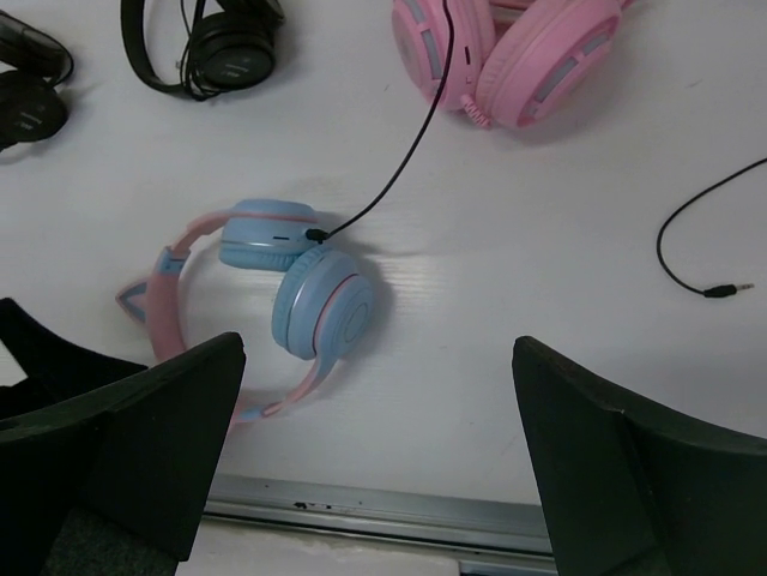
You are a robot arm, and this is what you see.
> How much more must the gripper move forward for its fingers to be level with the cat ear at 132,299? Use a full sentence.
Along the tool axis, the cat ear at 132,299 sits beyond the tool tip by 18.0 cm.
> how far left-right is the light-blue ear cup at 254,243 relative to the hand
Use a full sentence.
The off-center distance of the light-blue ear cup at 254,243 from the gripper centerline is 9.7 cm left.
> does the pink headset at 509,81 fall within 10 cm of gripper tips
True or false?
False
